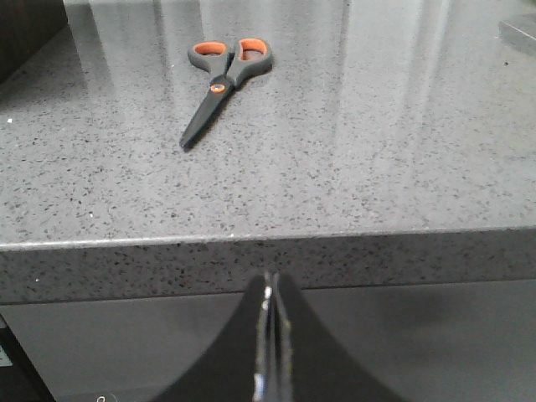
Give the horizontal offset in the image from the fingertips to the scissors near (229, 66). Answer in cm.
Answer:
It's 3.2 centimetres left.
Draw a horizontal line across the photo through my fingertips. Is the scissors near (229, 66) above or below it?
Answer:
The scissors near (229, 66) appears above the fingertips in the photo.
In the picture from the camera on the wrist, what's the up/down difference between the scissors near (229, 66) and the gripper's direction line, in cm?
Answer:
Jog 4.8 centimetres up.
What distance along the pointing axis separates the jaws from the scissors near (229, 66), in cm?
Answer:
That'd be 26.6 centimetres.
